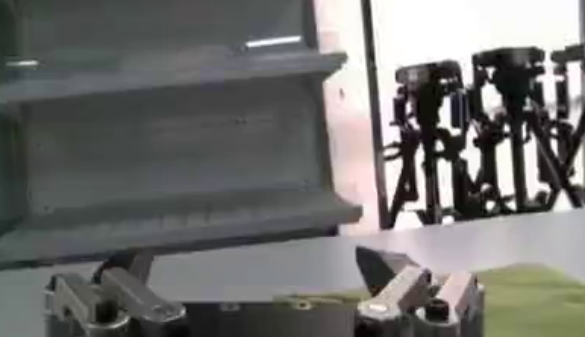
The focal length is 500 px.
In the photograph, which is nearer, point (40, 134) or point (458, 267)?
point (458, 267)

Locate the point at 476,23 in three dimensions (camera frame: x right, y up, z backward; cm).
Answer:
(63.9, 51.1, -182.2)

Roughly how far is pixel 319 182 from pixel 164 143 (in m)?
0.480

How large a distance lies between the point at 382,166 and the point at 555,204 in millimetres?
757

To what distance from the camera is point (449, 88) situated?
128.3 cm

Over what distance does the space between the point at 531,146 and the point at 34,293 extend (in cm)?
139.5

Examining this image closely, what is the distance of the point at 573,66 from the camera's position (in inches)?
63.05

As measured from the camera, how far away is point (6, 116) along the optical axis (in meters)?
1.310

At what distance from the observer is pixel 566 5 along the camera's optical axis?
1.898 metres

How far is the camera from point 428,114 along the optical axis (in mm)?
1363

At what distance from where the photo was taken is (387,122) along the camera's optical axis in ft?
5.169

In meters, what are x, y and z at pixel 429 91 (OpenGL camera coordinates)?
(0.346, 0.198, -1.328)

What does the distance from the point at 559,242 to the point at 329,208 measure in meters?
0.602

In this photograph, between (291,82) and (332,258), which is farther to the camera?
(291,82)

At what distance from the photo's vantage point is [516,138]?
144.1cm

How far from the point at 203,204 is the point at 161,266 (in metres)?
0.697

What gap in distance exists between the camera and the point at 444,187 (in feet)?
4.618

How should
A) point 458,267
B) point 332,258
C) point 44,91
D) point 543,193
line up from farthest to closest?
1. point 543,193
2. point 44,91
3. point 332,258
4. point 458,267

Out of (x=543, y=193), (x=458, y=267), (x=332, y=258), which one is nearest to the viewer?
(x=458, y=267)

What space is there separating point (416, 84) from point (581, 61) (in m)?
0.530

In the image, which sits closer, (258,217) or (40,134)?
(258,217)

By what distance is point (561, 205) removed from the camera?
159.9cm

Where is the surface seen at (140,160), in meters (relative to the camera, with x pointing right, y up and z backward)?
(-0.453, 0.024, -1.444)
